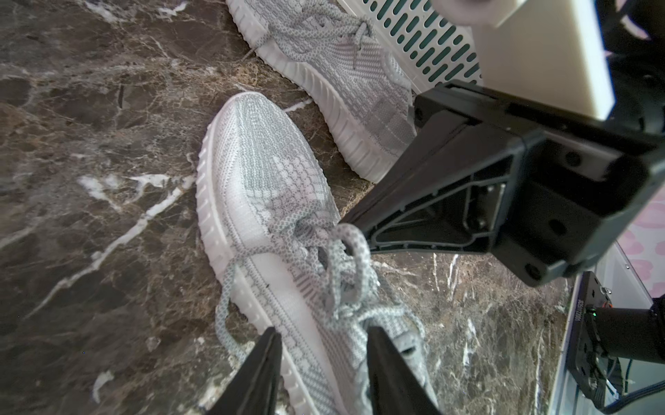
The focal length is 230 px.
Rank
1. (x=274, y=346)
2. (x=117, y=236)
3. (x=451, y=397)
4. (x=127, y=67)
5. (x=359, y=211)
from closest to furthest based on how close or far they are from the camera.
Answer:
1. (x=274, y=346)
2. (x=359, y=211)
3. (x=117, y=236)
4. (x=127, y=67)
5. (x=451, y=397)

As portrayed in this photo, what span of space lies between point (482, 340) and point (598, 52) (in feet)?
0.877

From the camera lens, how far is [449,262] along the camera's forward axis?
0.259m

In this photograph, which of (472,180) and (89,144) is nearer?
(472,180)

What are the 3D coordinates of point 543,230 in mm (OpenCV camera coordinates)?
(95, 10, 101)

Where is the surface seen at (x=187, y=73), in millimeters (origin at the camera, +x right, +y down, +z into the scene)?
(-107, -98, 182)

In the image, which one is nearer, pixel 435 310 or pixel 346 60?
pixel 346 60

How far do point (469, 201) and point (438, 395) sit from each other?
192 millimetres

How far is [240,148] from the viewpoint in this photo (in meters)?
0.156

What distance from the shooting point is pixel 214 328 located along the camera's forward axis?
14.6 cm

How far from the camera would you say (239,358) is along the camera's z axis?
148 millimetres

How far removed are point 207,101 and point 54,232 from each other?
121 millimetres

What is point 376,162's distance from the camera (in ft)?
0.676

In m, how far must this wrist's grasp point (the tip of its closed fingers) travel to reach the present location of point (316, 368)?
0.039

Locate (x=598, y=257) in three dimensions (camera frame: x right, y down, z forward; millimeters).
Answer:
(114, 20, 96)

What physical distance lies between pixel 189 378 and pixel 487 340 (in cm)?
28.7

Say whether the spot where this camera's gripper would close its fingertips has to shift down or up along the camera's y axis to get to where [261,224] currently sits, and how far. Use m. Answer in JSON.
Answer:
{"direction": "up", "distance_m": 0.040}

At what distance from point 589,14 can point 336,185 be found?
0.168m

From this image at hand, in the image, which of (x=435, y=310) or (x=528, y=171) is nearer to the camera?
(x=528, y=171)

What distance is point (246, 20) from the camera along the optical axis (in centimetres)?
19.9

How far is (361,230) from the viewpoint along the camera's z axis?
0.109 m

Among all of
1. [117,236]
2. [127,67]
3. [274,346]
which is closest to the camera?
[274,346]

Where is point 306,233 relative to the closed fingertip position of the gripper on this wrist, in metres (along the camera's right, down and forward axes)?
(-0.011, -0.035, 0.044)

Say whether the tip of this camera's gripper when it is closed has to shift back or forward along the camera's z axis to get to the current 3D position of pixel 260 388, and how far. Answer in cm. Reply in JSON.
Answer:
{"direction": "back", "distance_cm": 2.7}

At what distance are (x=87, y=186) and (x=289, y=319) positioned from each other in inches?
5.47

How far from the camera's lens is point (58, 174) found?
0.132 m

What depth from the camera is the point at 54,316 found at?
11.7 centimetres
